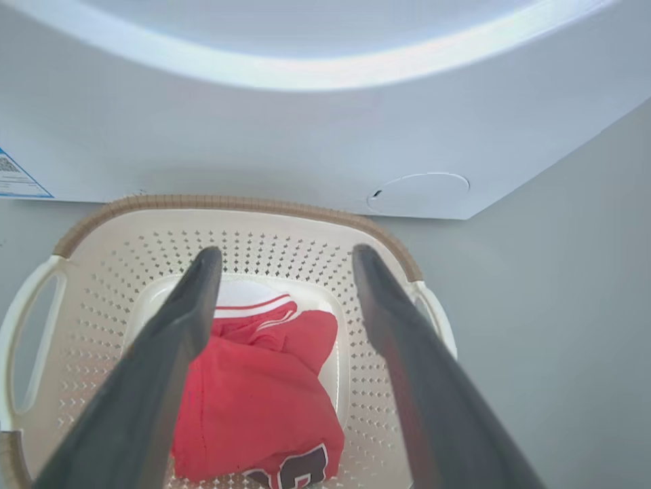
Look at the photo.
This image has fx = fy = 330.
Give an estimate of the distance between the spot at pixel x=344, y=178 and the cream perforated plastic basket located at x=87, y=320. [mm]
283 millimetres
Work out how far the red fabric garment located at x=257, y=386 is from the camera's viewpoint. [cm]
31.2 centimetres
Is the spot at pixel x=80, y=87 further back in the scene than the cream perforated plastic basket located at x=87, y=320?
no
